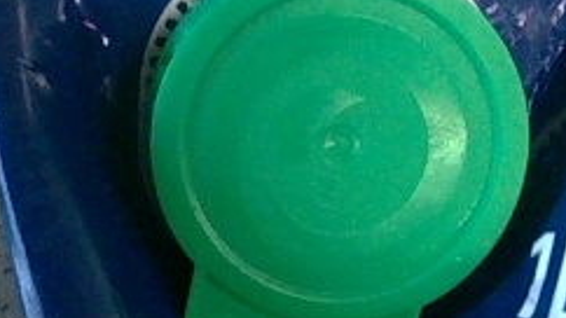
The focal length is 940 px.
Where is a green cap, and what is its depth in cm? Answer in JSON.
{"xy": [340, 115], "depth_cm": 6.8}
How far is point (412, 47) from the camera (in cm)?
6.8
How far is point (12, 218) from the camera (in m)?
0.070
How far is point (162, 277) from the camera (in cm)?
7.3
